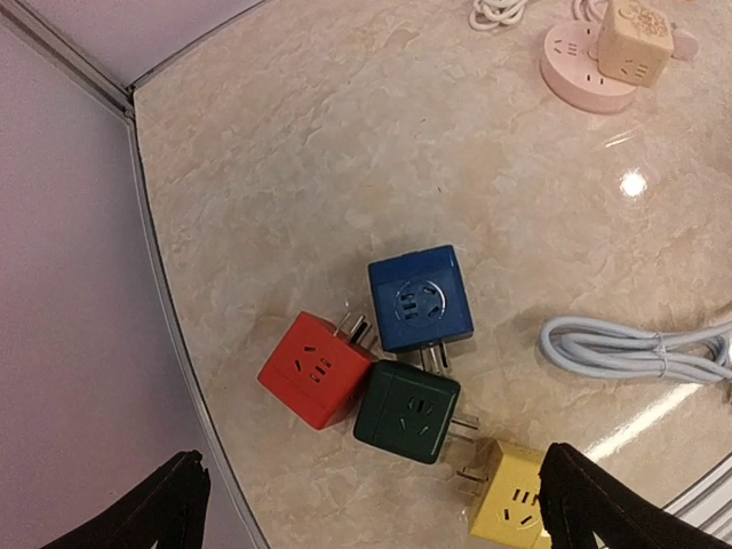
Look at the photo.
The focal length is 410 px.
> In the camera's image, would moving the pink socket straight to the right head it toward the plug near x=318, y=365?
No.
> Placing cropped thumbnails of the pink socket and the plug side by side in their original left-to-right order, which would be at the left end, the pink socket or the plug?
The plug.
